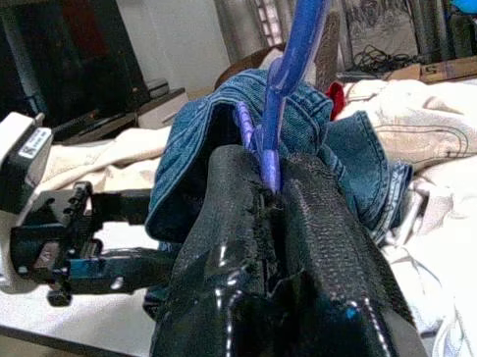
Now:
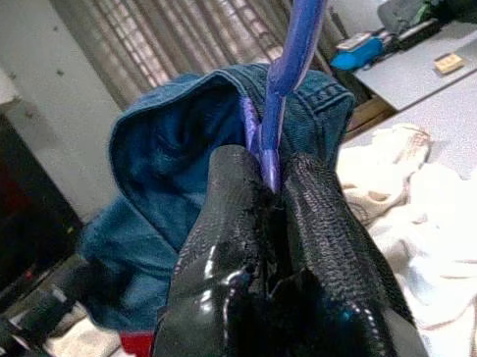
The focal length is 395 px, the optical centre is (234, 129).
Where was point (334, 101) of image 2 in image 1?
moved
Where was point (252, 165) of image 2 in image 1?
on the gripper
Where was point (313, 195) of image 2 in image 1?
on the gripper
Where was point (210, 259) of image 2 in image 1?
on the gripper
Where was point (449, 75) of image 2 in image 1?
out of view
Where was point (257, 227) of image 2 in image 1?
on the gripper
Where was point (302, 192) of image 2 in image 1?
on the gripper
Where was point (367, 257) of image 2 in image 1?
on the gripper
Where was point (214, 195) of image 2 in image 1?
on the gripper
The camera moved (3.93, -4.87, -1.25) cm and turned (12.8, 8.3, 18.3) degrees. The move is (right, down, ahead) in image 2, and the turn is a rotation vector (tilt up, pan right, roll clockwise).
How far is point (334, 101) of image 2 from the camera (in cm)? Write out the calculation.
Match in image 1: it moved, so can't triangulate
Depth by eye ≈ 16.5 cm
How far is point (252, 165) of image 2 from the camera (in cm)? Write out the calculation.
Match in image 1: it moves with the camera, so can't triangulate
Depth by eye ≈ 8.5 cm
